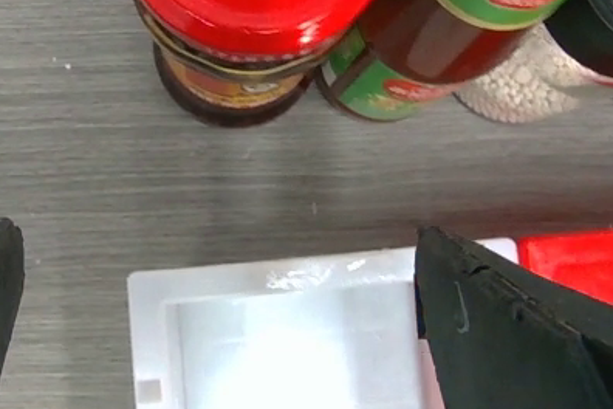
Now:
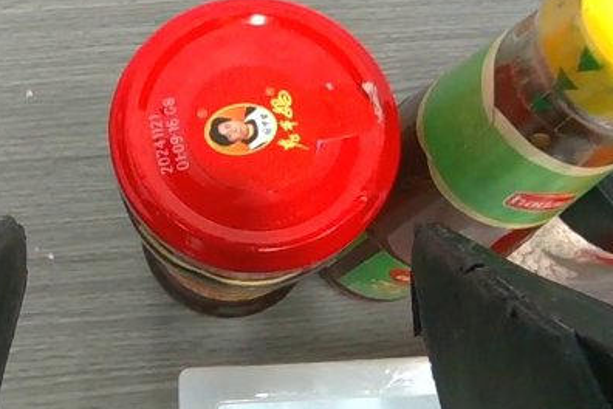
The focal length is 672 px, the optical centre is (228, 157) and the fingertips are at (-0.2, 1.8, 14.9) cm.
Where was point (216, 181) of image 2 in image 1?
out of view
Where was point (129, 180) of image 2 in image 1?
out of view
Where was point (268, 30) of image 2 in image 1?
out of view
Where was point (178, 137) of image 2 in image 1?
out of view
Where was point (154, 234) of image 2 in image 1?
[157, 16]
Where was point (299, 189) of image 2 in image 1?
out of view
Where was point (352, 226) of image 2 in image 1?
[342, 17]
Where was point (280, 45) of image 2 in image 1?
out of view
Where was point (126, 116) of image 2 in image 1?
out of view
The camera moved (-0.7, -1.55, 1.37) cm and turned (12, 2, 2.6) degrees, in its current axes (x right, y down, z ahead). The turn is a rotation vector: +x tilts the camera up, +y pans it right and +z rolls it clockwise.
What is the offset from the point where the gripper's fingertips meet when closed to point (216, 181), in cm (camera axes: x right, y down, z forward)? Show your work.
Match in image 1: out of view, so can't triangulate
Depth by eye ≈ 14.3 cm
Right of the camera = (x - centre x) × depth / focal length = (216 - 228) × 14.3 / 672 = -0.3 cm
Down from the camera = (y - centre y) × depth / focal length = (181 - 157) × 14.3 / 672 = 0.5 cm
Offset = (right, down, depth) - fingertips = (-0.3, 0.5, 14.3) - (-0.2, 1.8, 14.9) = (-0.1, -1.3, -0.6) cm
Would closing now pinch that exact spot? maybe
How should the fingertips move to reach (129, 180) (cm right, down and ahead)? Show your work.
Match in image 1: out of view, so can't triangulate
Depth by eye ≈ 14.4 cm
Right of the camera = (x - centre x) × depth / focal length = (129 - 228) × 14.4 / 672 = -2.1 cm
Down from the camera = (y - centre y) × depth / focal length = (180 - 157) × 14.4 / 672 = 0.5 cm
Offset = (right, down, depth) - fingertips = (-2.1, 0.5, 14.4) - (-0.2, 1.8, 14.9) = (-1.9, -1.3, -0.5) cm
Would closing now pinch that exact spot? maybe
